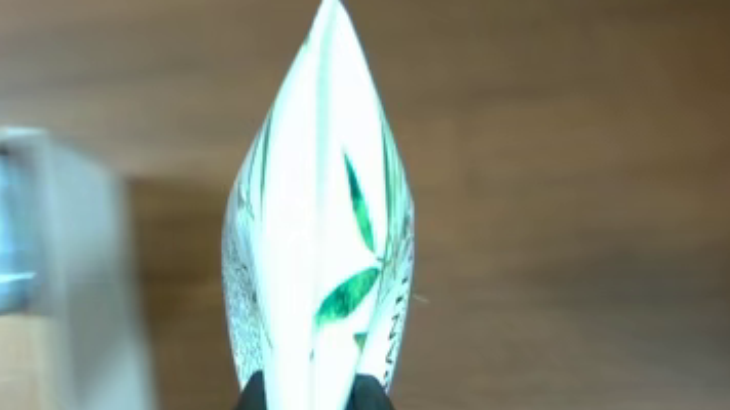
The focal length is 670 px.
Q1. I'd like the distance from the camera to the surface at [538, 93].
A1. 40.8 centimetres

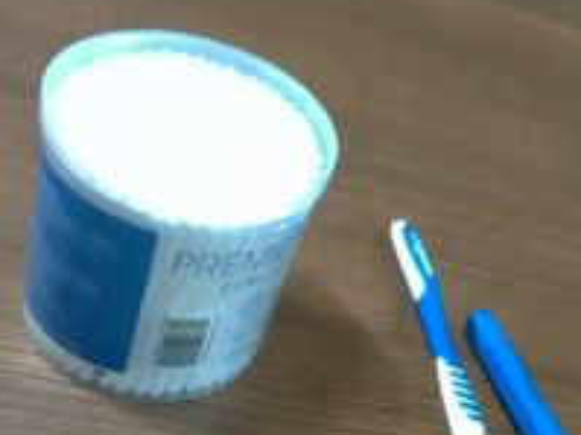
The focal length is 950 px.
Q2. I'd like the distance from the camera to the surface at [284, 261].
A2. 28.5 centimetres

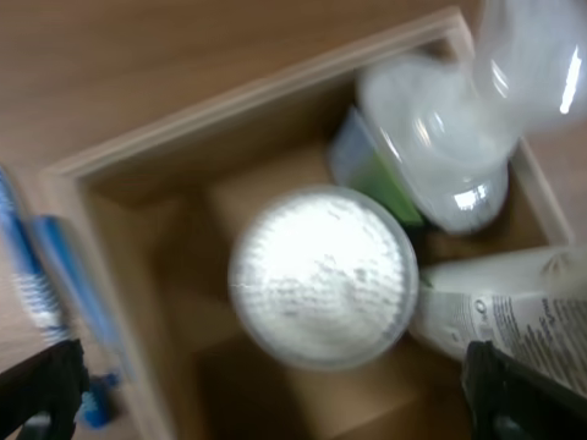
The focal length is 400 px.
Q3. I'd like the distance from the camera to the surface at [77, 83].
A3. 25.8 centimetres

